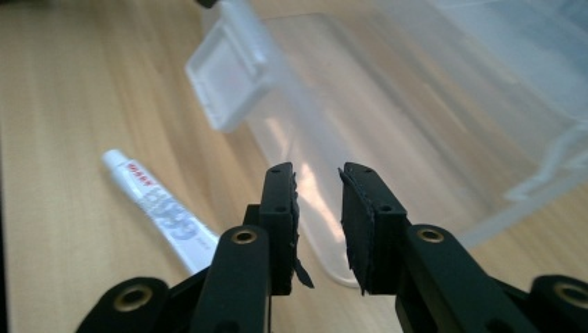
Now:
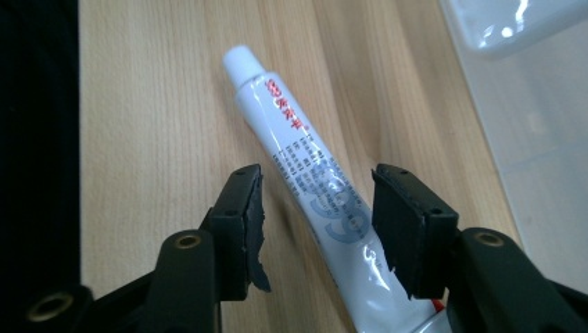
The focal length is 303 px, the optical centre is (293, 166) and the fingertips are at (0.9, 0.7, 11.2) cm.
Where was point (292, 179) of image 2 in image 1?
[150, 212]
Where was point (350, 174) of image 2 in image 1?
[192, 208]
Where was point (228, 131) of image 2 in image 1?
[112, 199]
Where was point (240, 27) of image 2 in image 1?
[115, 139]
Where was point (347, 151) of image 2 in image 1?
[189, 196]
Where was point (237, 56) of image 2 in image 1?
[111, 154]
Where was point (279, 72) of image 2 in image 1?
[142, 160]
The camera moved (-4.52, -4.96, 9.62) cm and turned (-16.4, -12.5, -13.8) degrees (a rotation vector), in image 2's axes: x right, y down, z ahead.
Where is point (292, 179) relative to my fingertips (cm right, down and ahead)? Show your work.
Same point in image 1: (150, 212)
Lens distortion: small
Corrected for the turn = (150, 212) rotated by (16.4, 12.5, 13.8) degrees = (227, 99)
Shift in y = 99 - 179 = -80 px
Pixels from centre = 99 - 166 = -67 px
Depth = (focal length * move down - pixels from centre * move ahead) / shift = (303 * (-4.96) - (-67) * 9.62) / (-80) = (-1502.88 - (-644.54)) / (-80) = -858.34 / (-80) = 10.7 cm
Right of the camera = (x - centre x) * depth / focal length = (292 - 293) * 10.7 / 303 = 0.0 cm
Down from the camera = (y - centre y) * depth / focal length = (179 - 166) * 10.7 / 303 = 0.5 cm
From the fingertips = (right, down, depth) - fingertips = (0.0, 0.5, 10.7) - (0.9, 0.7, 11.2) = (-0.9, -0.2, -0.5) cm
Between the fingers? yes
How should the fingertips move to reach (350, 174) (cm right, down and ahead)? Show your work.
Same point in image 1: (192, 208)
Lens distortion: small
Corrected for the turn = (192, 208) rotated by (16.4, 12.5, 13.8) degrees = (264, 105)
Shift in x = 264 - 350 = -86 px
Pixels from centre = 264 - 293 = -29 px
Depth = (focal length * move right - pixels from centre * move ahead) / shift = (303 * (-4.52) - (-29) * 9.62) / (-86) = (-1369.56 - (-278.98)) / (-86) = -1090.58 / (-86) = 12.7 cm
Right of the camera = (x - centre x) * depth / focal length = (350 - 293) * 12.7 / 303 = 2.4 cm
Down from the camera = (y - centre y) * depth / focal length = (174 - 166) * 12.7 / 303 = 0.3 cm
From the fingertips = (right, down, depth) - fingertips = (2.4, 0.3, 12.7) - (0.9, 0.7, 11.2) = (1.5, -0.4, 1.5) cm
Between the fingers? maybe
